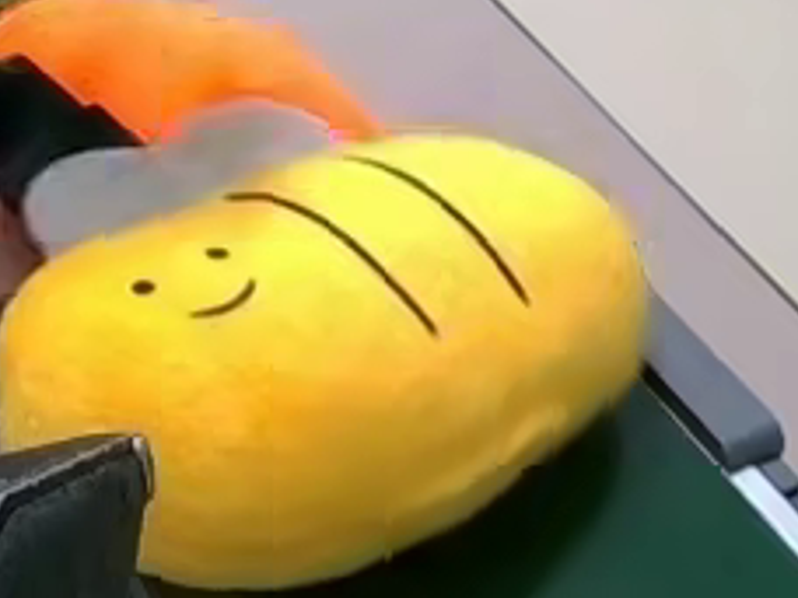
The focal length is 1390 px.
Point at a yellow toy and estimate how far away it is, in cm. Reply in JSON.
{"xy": [351, 340], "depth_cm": 20.5}
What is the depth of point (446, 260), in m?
0.22
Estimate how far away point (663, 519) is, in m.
0.24
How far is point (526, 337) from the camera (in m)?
0.22
